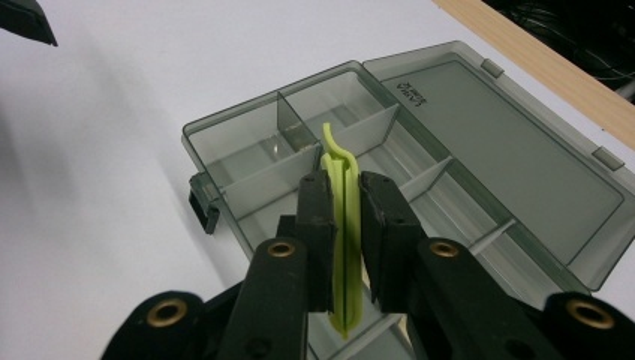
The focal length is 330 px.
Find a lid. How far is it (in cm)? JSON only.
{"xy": [542, 179], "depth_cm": 24.0}
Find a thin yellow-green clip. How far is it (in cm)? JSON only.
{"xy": [345, 206], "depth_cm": 8.7}
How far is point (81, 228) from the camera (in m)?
0.192
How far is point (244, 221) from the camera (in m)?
0.204
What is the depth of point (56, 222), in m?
0.192
